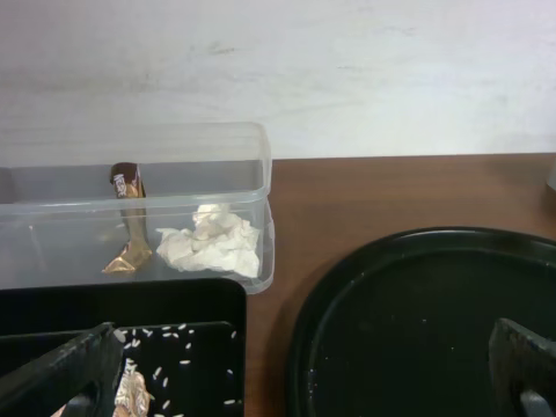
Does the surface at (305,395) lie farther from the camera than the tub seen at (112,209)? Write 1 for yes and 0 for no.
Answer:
0
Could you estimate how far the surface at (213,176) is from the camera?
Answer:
About 51.9 cm
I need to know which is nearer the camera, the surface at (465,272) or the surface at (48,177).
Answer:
The surface at (465,272)
